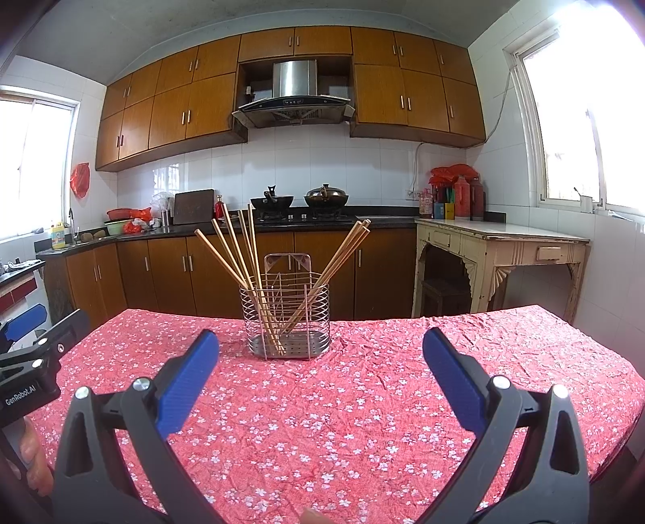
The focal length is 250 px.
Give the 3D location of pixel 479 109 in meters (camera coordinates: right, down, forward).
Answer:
(1.283, -1.253, 1.416)

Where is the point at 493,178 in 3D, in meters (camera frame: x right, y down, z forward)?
(1.332, -0.658, 1.506)

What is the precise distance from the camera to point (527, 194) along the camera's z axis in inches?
44.89

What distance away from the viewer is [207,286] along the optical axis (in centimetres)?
152.7

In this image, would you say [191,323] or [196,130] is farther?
[196,130]

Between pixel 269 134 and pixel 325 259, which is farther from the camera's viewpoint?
pixel 269 134

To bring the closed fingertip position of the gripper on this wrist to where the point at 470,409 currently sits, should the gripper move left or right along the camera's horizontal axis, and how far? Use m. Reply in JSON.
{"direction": "right", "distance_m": 0.048}

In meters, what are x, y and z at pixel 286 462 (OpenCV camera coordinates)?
(-0.037, 0.205, 0.191)

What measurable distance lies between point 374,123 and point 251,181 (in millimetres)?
1069

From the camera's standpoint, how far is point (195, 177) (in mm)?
1889

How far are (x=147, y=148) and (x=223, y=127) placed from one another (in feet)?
2.355

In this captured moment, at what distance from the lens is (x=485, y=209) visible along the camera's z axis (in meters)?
1.656

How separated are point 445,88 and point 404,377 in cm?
204.0

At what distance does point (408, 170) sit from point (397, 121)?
510 mm

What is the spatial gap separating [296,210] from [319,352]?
4.984 feet

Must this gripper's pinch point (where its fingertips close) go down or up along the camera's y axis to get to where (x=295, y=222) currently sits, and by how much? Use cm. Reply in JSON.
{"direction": "up", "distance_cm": 29.5}

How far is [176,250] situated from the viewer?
1.466m

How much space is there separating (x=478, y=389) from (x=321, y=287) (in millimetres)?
312

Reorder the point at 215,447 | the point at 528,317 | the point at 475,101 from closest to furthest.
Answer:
the point at 215,447 → the point at 528,317 → the point at 475,101

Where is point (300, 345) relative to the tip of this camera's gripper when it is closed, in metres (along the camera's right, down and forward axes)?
(-0.037, 0.107, 0.285)

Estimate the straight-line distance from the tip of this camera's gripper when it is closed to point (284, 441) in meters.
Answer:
0.190

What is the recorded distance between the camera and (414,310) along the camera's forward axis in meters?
1.476

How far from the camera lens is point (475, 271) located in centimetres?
76.9

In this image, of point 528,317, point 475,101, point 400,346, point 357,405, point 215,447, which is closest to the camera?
point 215,447

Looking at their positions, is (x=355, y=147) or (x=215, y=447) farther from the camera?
(x=355, y=147)

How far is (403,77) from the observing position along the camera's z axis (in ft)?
4.528

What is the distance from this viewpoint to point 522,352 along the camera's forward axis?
33.0 centimetres
